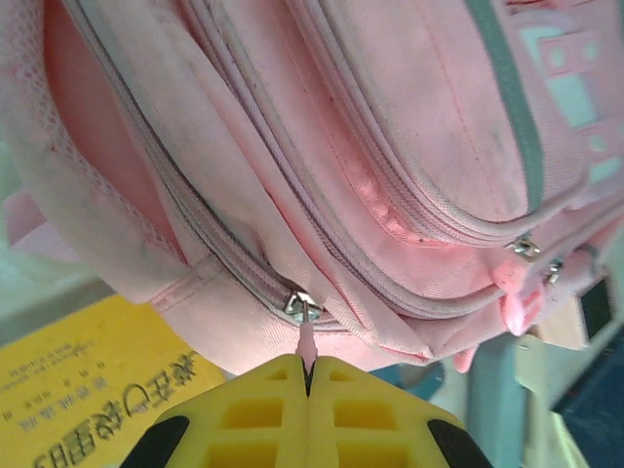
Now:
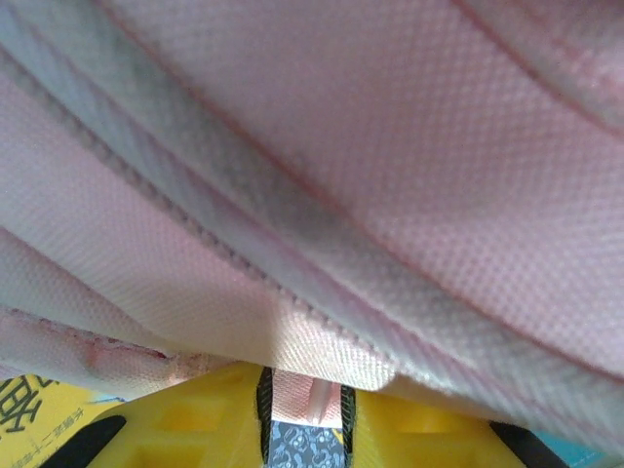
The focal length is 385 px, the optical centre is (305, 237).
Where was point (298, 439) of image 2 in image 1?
out of view
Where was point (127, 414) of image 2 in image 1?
on the gripper
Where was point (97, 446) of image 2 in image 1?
on the gripper
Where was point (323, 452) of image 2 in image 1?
out of view
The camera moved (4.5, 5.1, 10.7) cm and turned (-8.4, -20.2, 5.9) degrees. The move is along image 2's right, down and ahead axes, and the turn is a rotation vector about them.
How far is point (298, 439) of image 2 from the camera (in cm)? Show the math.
In image 1: out of view, so can't triangulate
Estimated depth: about 13.9 cm
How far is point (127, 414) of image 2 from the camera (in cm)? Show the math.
In image 1: it moves with the camera, so can't triangulate
Estimated depth: about 6.4 cm
